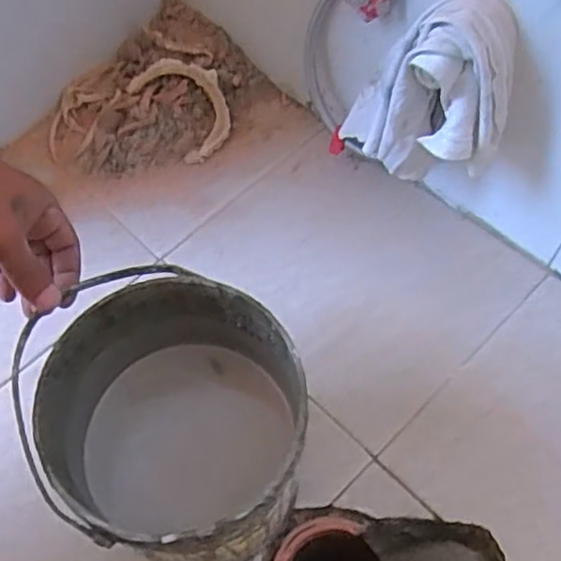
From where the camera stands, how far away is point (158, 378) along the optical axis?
0.535 metres

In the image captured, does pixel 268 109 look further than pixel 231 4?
No

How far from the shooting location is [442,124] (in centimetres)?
58.5

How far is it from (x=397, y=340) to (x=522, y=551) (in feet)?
0.711

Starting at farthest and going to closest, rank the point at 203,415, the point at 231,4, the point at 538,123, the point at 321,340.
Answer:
the point at 231,4 > the point at 321,340 > the point at 538,123 > the point at 203,415

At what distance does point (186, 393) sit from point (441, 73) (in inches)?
12.71

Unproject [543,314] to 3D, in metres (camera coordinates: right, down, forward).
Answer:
(0.265, 0.035, 0.677)

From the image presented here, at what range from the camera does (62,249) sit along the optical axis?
0.468m

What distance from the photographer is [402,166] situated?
637mm

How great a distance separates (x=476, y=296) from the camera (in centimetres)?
68.9

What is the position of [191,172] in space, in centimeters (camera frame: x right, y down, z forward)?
(-10.2, -12.5, 77.2)

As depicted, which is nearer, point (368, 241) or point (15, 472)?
point (15, 472)

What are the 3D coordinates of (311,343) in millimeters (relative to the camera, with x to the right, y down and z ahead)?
(31, 63, 668)

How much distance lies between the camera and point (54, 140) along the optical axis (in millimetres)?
797

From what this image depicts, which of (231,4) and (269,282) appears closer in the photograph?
(269,282)

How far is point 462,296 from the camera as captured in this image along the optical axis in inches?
27.16

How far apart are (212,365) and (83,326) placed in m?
0.125

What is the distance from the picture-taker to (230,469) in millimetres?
520

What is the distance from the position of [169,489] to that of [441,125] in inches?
14.85

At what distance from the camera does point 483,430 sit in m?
0.620

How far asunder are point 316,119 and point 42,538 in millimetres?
542

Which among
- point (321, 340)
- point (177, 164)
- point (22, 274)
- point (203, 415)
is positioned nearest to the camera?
point (22, 274)

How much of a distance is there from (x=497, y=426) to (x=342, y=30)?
40.9 cm
